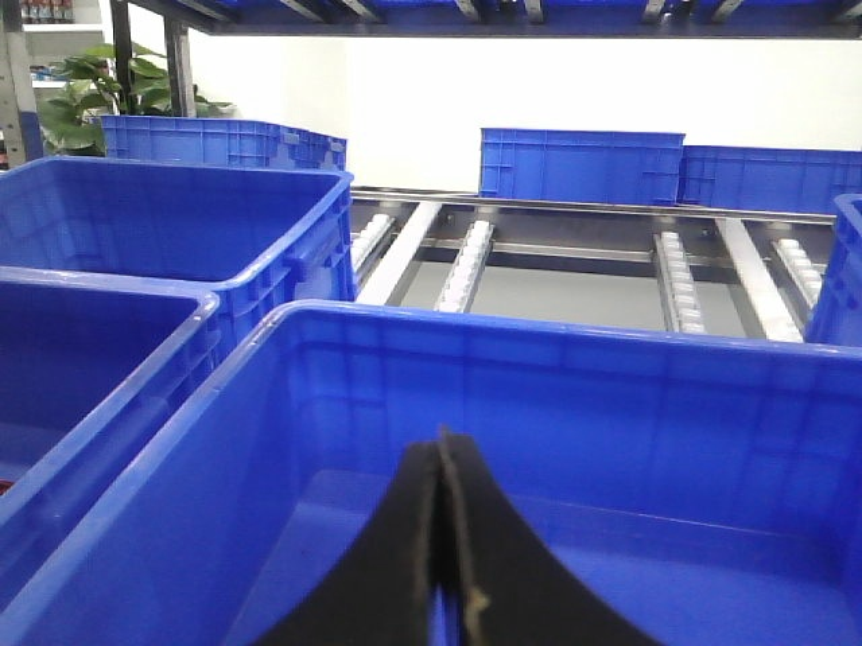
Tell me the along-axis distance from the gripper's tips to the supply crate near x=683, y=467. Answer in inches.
12.6 inches
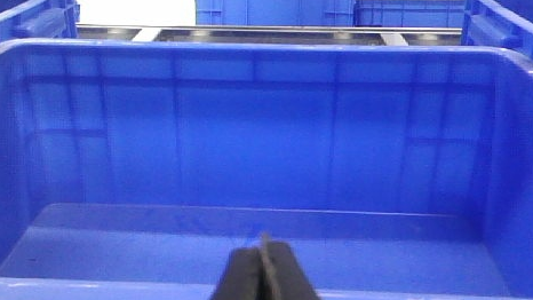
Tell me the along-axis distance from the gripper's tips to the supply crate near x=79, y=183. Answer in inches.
15.0 inches
